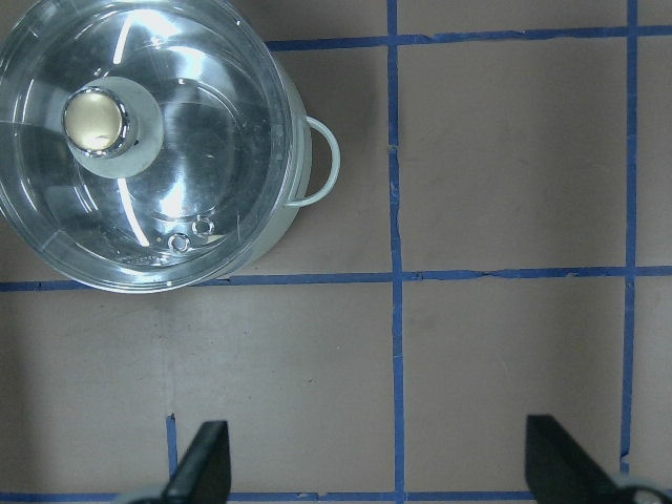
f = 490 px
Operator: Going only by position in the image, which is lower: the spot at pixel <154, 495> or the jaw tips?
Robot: The spot at pixel <154, 495>.
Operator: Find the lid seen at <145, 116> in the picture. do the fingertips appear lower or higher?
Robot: Lower.
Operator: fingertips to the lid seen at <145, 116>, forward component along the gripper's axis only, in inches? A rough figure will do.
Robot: 7in.
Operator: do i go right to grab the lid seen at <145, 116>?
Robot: No.
